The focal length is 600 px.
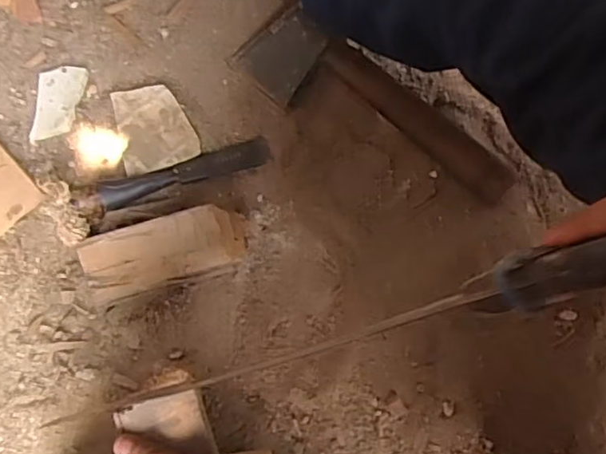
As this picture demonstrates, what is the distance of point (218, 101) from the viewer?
573mm

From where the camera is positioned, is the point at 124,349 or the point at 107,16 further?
the point at 107,16

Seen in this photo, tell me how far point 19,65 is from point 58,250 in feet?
0.612

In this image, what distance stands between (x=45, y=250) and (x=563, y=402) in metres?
0.457

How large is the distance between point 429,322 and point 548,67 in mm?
239

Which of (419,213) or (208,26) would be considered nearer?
(419,213)

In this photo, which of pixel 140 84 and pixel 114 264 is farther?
pixel 140 84

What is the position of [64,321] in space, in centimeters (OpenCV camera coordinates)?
(-20.2, 8.0, 50.4)

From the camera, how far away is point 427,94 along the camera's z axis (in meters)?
0.570

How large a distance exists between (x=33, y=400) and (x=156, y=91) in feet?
0.960

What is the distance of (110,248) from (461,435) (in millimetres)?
322

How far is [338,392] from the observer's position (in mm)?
494

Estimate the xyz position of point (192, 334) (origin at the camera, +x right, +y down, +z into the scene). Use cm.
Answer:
(-9.5, 9.3, 51.8)

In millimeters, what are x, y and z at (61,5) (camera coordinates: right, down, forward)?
(-237, -218, 586)

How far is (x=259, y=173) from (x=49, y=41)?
0.241m

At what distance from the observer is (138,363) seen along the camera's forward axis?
0.506 m

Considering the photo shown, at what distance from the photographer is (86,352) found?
503mm

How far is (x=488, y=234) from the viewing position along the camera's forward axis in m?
0.513

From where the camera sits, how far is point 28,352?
0.504 meters

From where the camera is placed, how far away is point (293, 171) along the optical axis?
55.9 cm

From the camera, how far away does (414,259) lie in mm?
518
